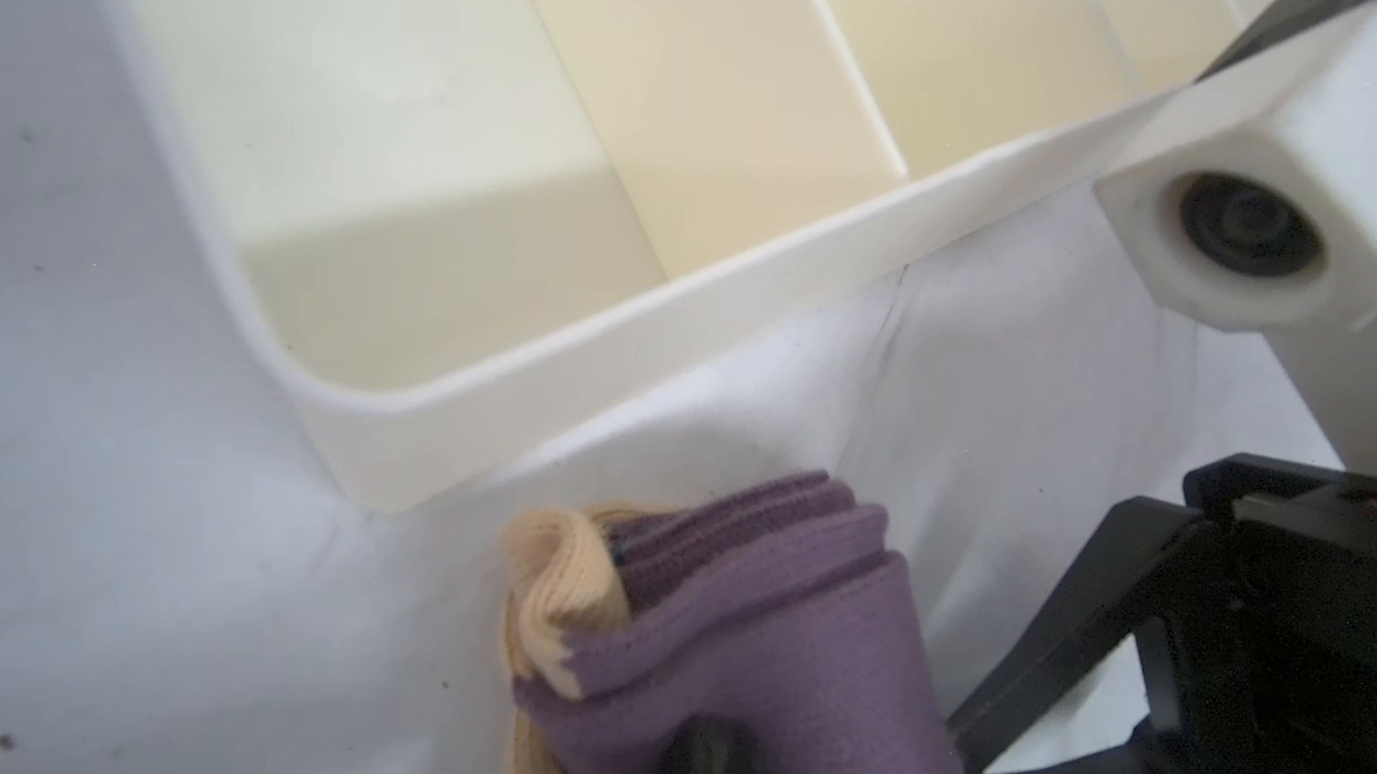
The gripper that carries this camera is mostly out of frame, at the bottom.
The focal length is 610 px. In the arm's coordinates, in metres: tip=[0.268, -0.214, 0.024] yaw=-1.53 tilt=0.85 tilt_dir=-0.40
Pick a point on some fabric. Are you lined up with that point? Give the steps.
Fabric: pixel (769, 636)
Where the gripper would land if lowered straight down: (656, 739)
Offset right in the picture ≈ 0.001 m
Offset up in the picture ≈ 0.019 m
Picture right, in the arm's axes = (cos(yaw), sin(yaw)) = (cos(-1.53), sin(-1.53)) = (0.041, -0.999)
Picture up, in the arm's axes = (-sin(yaw), cos(yaw)) = (0.999, 0.041)
Move = offset right × picture right + offset up × picture up = 0.001 × (0.041, -0.999) + 0.019 × (0.999, 0.041) = (0.019, 0.000) m
New position = tip + move = (0.268, -0.214) + (0.019, 0.000) = (0.287, -0.214) m
Length of the move = √(0.019² + 0.000²) = 0.019 m
Lined up (within 0.02 m)? 0.019 < 0.02, so yes
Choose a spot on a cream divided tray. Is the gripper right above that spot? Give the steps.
Cream divided tray: pixel (548, 130)
Where the gripper would land if lowered straight down: (656, 739)
Offset right in the picture ≈ -0.028 m
Offset up in the picture ≈ 0.113 m
Picture right, in the arm's axes = (cos(yaw), sin(yaw)) = (cos(-1.53), sin(-1.53)) = (0.041, -0.999)
Picture up, in the arm's axes = (-sin(yaw), cos(yaw)) = (0.999, 0.041)
Move = offset right × picture right + offset up × picture up = -0.028 × (0.041, -0.999) + 0.113 × (0.999, 0.041) = (0.112, 0.033) m
New position = tip + move = (0.268, -0.214) + (0.112, 0.033) = (0.380, -0.181) m
Length of the move = √(0.112² + 0.033²) = 0.117 m
Lined up (within 0.02 m)? 0.117 ≥ 0.02, so no
